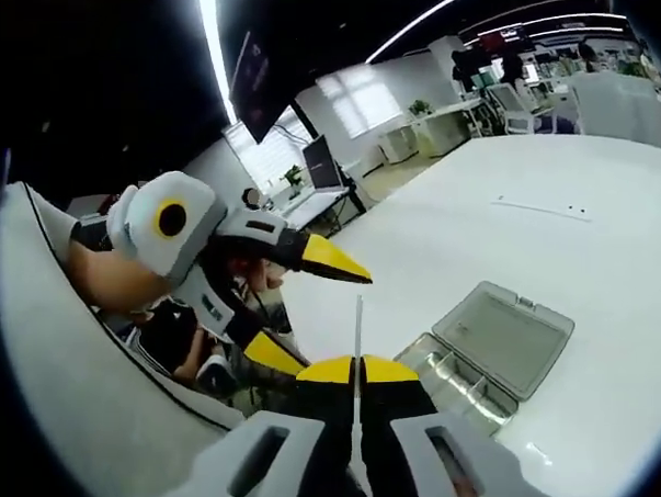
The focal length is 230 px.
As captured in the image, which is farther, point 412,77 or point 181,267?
point 412,77

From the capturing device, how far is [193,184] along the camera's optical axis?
13.8 cm

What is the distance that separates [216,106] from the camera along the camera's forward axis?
10.181 feet

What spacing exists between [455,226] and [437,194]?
0.742ft

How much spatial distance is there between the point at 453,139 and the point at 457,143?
0.387ft

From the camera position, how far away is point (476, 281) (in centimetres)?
33.2

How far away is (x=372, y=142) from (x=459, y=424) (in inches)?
206.98

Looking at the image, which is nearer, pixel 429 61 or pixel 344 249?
pixel 344 249

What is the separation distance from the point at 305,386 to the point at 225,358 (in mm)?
965

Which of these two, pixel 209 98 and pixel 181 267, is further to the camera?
pixel 209 98

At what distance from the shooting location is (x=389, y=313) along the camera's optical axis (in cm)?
40.0

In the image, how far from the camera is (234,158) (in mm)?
3945

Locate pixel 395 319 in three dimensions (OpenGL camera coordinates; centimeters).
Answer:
(11.2, -12.5, -38.0)

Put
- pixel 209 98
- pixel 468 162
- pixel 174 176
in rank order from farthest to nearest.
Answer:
pixel 209 98, pixel 468 162, pixel 174 176

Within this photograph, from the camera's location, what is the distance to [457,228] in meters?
0.479

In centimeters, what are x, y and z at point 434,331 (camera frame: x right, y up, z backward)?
(13.6, -11.0, -26.9)

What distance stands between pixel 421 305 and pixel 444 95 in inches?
246.53

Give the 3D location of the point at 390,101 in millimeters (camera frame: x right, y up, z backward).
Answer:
(1308, 3383, -4400)

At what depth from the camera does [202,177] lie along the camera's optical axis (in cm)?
382.8

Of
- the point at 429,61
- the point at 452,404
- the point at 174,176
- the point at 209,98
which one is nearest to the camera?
the point at 174,176

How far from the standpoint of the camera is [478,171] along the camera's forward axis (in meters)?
0.646

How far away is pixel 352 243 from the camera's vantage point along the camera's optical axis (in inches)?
29.32

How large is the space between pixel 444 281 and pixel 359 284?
8.15 inches
